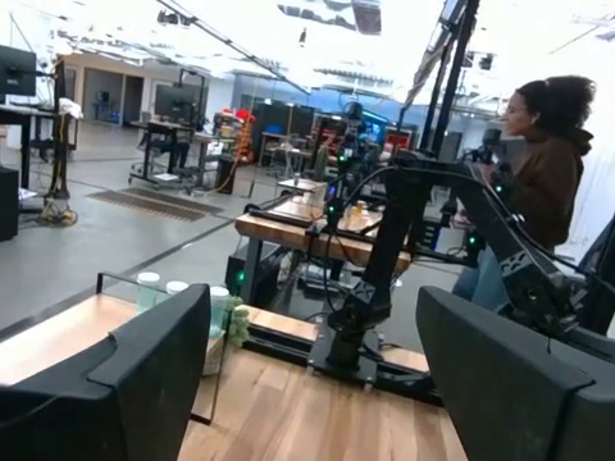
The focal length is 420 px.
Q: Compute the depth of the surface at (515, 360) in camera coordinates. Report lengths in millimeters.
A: About 71 mm.
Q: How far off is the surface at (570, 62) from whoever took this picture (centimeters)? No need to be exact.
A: Roughly 445 cm from the viewpoint.
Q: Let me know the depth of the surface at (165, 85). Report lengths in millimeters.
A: Looks like 5290 mm.
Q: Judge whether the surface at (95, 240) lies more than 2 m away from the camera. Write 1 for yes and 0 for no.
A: 1
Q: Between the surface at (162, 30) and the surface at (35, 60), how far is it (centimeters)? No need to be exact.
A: About 191 cm, straight-line.
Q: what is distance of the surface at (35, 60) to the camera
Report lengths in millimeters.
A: Approximately 3609 mm.
